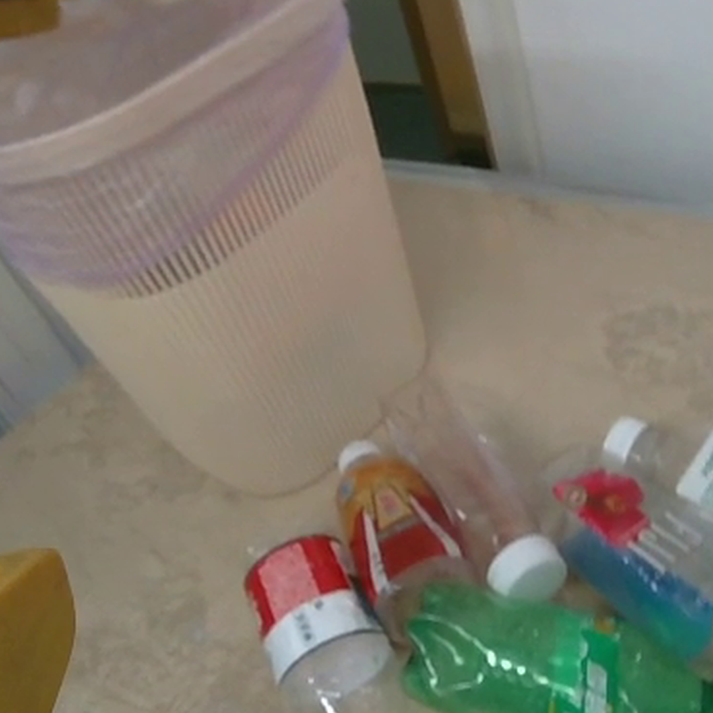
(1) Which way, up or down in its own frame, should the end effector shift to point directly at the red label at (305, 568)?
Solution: down
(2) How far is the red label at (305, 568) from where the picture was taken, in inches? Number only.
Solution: 16.2
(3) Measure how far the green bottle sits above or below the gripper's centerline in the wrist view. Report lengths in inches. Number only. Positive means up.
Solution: -9.0
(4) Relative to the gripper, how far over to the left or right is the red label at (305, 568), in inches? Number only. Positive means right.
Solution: -1.9
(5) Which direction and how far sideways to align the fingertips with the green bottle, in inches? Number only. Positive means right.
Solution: 3.1
